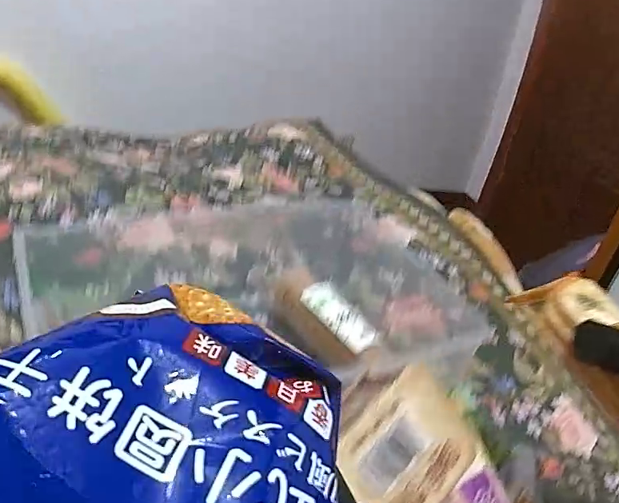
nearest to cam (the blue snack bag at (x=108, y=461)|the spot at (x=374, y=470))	The blue snack bag at (x=108, y=461)
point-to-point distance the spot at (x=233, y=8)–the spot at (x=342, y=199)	107.5 cm
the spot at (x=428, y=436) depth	18.9 cm
